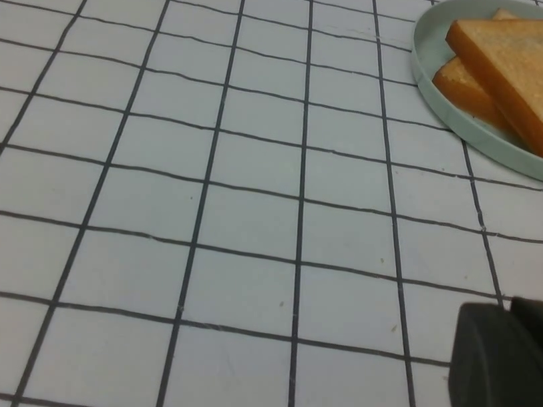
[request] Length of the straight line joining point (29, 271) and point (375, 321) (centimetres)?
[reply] 14.0 centimetres
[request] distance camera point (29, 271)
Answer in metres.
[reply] 0.235 metres
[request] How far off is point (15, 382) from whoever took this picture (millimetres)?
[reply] 205 millimetres
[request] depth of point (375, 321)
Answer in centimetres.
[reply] 25.0 centimetres
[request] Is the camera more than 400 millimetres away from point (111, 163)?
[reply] No
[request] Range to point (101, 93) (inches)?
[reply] 12.4 inches
